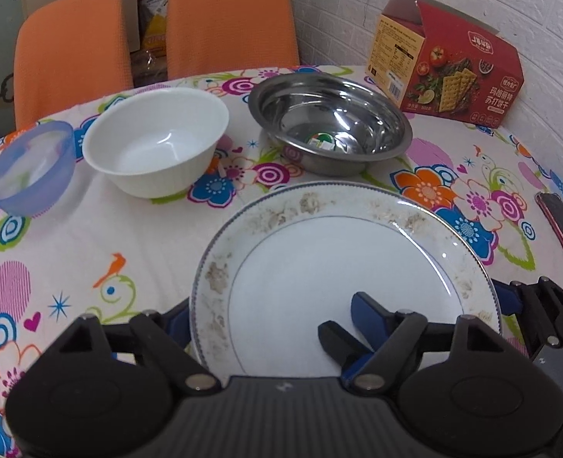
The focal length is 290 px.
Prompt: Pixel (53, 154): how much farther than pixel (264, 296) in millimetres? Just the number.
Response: 71

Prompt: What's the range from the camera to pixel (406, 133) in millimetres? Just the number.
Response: 221

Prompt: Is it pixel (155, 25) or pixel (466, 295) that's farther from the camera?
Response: pixel (155, 25)

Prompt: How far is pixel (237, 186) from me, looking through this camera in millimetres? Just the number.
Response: 222

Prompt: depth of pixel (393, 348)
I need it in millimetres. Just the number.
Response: 74

